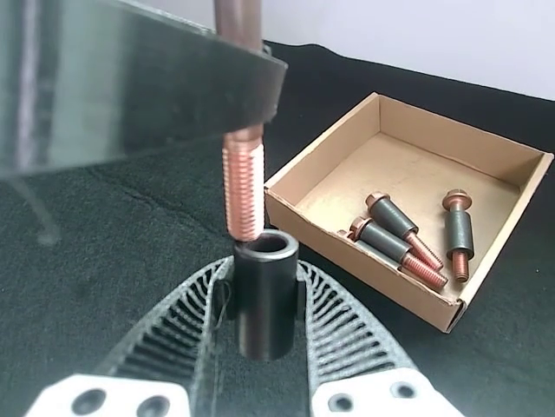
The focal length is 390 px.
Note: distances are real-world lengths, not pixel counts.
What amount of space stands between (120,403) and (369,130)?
340 millimetres

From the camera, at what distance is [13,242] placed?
34.5 centimetres

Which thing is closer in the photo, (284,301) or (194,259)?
(284,301)

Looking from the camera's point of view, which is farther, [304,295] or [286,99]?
[286,99]

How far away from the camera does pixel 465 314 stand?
25.8cm

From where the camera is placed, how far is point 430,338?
25.1 cm

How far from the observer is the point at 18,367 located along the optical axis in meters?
0.26

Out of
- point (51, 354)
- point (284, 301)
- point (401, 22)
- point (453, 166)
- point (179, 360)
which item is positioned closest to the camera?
point (179, 360)

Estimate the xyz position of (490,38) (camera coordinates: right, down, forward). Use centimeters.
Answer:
(21.3, -16.0, 38.6)

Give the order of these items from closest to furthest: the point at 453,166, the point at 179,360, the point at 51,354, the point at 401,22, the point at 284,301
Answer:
1. the point at 179,360
2. the point at 284,301
3. the point at 51,354
4. the point at 453,166
5. the point at 401,22

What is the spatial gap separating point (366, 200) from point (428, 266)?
0.231 ft

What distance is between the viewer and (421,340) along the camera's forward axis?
0.25m

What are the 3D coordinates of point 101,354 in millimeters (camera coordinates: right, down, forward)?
(-114, 101, 263)

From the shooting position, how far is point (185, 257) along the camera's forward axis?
31.0cm

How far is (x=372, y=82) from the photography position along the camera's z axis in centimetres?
44.8

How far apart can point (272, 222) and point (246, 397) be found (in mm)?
128

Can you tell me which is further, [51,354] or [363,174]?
[363,174]

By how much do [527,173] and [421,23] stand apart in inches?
7.83

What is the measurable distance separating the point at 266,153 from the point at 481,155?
188 mm

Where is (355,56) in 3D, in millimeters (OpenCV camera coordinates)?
(100, -176, 478)

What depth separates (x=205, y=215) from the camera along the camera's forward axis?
0.34 m

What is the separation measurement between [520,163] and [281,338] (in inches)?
10.57

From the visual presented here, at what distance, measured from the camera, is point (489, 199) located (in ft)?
1.02
